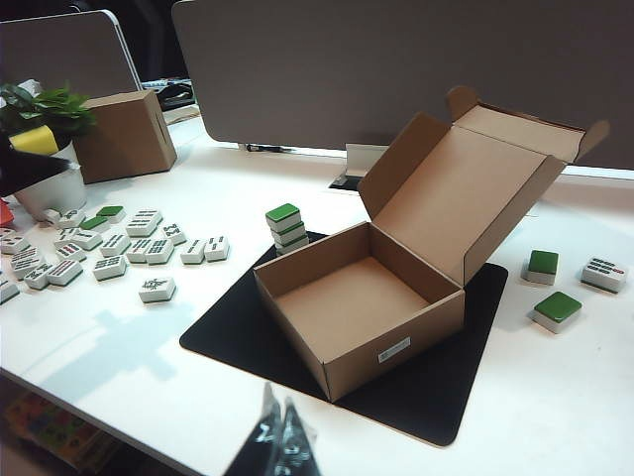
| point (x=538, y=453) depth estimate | 409 millimeters |
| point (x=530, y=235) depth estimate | 677 millimeters |
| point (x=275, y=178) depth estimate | 980 millimeters |
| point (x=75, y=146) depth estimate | 1045 millimeters |
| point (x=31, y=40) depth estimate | 1193 millimeters |
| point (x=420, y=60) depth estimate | 806 millimeters |
